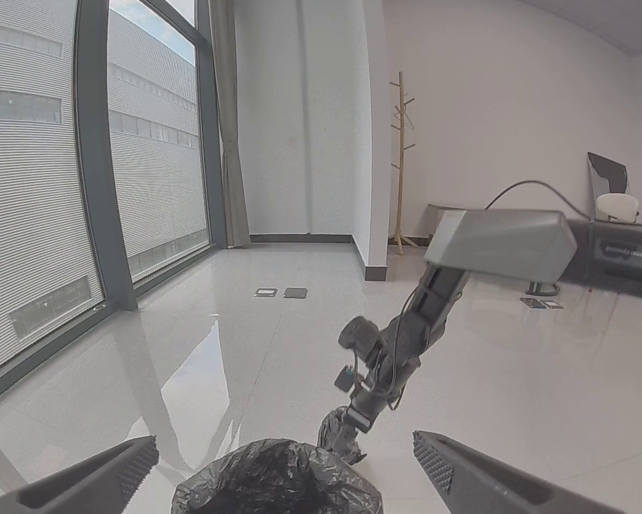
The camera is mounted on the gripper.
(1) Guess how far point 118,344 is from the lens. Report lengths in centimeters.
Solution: 90.0 cm
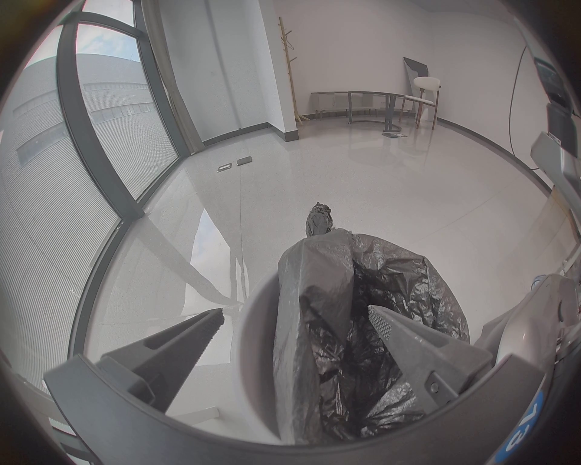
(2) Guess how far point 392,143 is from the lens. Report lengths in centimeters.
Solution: 108.6 cm
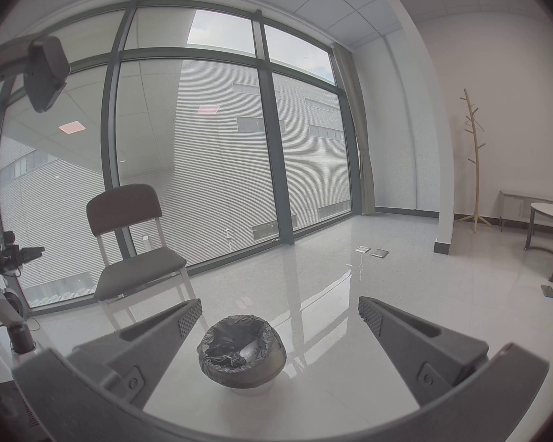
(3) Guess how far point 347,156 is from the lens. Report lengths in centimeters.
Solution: 248.8 cm
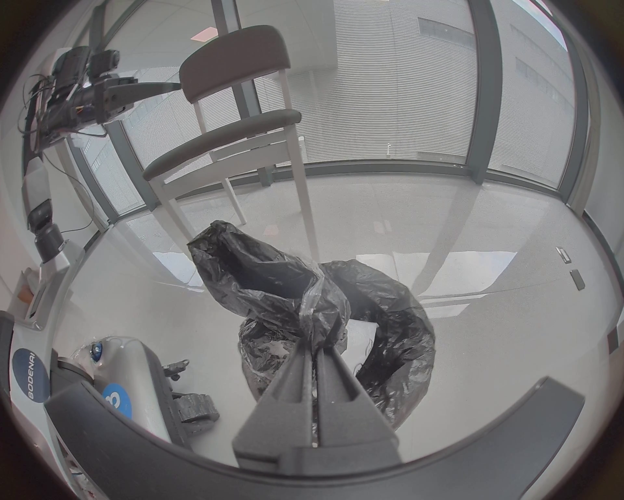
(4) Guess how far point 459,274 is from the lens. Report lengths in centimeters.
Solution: 43.6 cm
